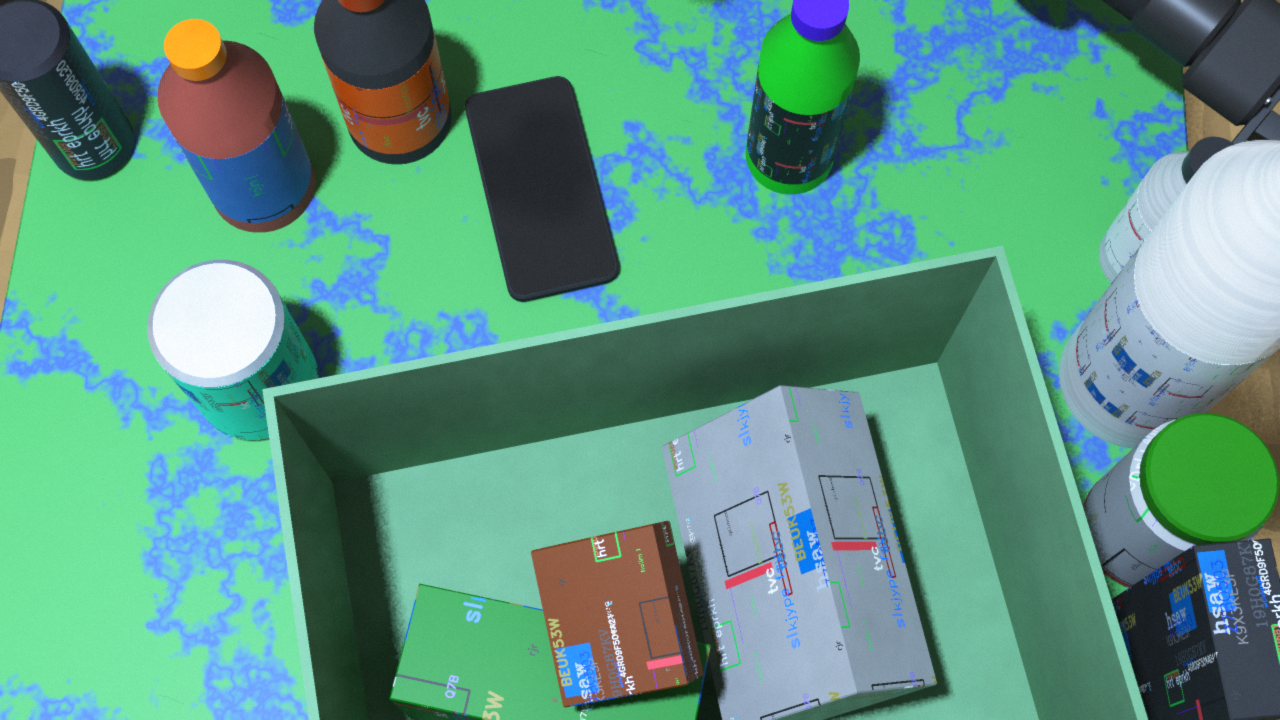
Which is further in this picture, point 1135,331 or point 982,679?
point 982,679

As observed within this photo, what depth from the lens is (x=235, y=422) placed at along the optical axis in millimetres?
925

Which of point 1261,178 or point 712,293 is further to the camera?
point 712,293

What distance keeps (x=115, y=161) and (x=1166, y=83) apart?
0.674m

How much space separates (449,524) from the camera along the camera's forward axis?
0.944 meters

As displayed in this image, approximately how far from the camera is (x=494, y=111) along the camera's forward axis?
1.027 meters

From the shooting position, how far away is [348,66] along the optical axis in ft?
2.997

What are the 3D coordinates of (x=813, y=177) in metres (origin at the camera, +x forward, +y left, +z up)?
(1.001, -0.108, 0.113)

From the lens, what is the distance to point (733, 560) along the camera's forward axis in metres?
0.869

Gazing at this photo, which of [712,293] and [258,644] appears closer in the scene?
[258,644]

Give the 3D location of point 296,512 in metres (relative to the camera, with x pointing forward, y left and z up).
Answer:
(0.795, 0.170, -0.075)

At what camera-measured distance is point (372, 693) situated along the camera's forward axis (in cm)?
91.2

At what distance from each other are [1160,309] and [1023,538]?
0.482 ft

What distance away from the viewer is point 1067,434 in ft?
3.175

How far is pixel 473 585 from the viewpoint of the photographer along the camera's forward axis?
93.3 centimetres

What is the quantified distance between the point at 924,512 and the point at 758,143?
24.3cm

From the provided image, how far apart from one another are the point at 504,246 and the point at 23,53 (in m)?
0.296
